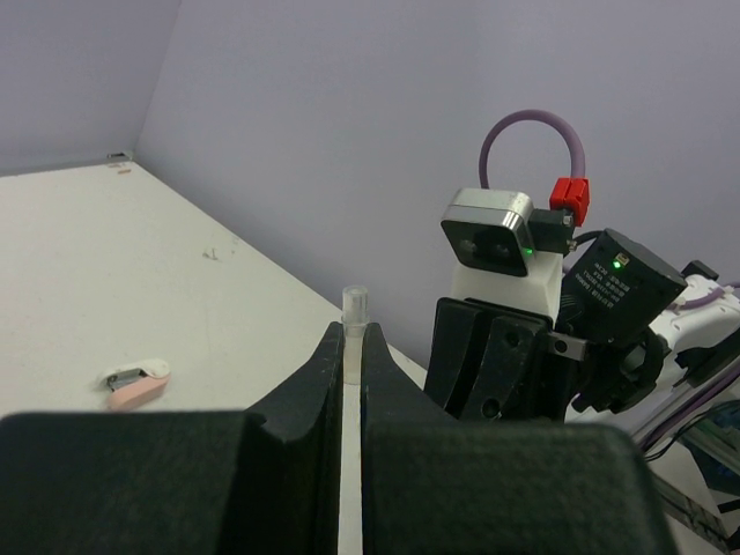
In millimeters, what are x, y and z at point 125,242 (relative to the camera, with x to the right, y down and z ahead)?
(-357, -55, 633)

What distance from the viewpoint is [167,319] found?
0.562 metres

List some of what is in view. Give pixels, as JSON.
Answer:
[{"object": "clear cap", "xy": [355, 303]}]

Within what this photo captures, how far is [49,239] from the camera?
563 mm

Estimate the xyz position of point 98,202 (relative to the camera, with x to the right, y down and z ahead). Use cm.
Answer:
(-41.8, -11.7, 67.0)

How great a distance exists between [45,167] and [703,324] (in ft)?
2.933

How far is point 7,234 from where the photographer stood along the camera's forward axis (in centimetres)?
53.5

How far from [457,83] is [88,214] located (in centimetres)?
56.5

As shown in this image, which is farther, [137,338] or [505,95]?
[505,95]

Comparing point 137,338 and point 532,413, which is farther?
point 137,338

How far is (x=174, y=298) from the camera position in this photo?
23.51 inches

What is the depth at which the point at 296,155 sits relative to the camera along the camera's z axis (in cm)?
76.9

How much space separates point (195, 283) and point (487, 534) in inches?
26.30

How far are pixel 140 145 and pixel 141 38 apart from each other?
20.5 cm

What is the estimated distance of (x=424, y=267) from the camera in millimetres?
764

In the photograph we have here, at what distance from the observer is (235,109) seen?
0.776 metres

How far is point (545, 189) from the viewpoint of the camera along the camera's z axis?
66.3cm

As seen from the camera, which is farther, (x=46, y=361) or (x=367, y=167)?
(x=367, y=167)
